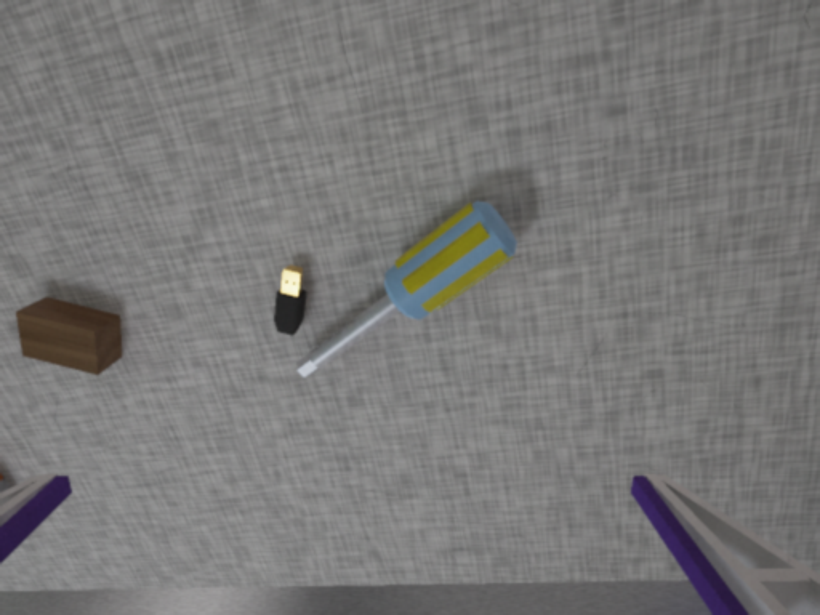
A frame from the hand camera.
(1) How far is the screwdriver at x=428, y=277 from the end of the gripper fingers?
Solution: 0.117 m
(2) Does the end effector need a leftward or rightward shift to align with the spot at pixel x=734, y=160?
Solution: Right
(3) If we only count the gripper's forward direction, how far is the plug at x=290, y=301 from the fingertips?
Solution: 0.143 m
